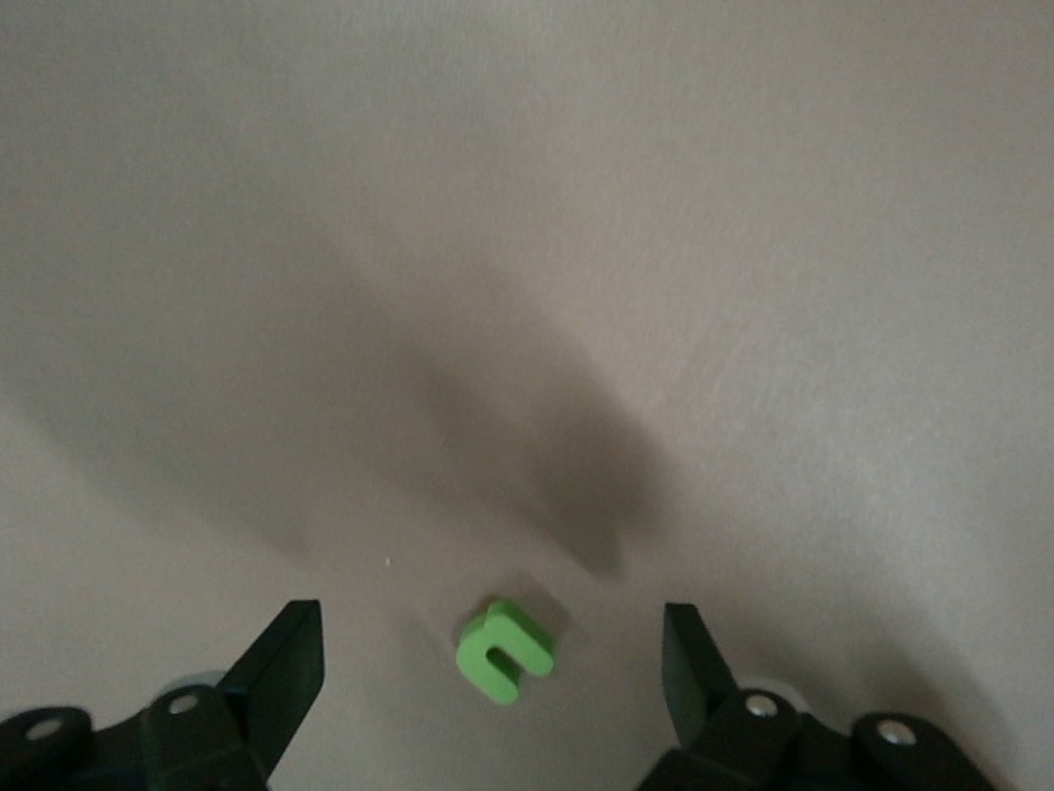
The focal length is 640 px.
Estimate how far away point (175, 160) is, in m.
0.16
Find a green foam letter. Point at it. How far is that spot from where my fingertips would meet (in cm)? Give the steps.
Where the fingertips would meet: at (492, 644), depth ≈ 16.4 cm
Green foam letter: at (503, 648), depth ≈ 18.1 cm
Forward = object depth - fingertip depth = 18.1 - 16.4 = 1.7 cm
Right of the fingertips ≈ 0.2 cm
Down from the fingertips ≈ 0.8 cm
Distance = sqrt(forward^2 + right^2 + down^2) = sqrt(1.7^2 + 0.2^2 + 0.8^2) = 1.9 cm
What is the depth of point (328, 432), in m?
0.17
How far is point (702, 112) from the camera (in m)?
0.15
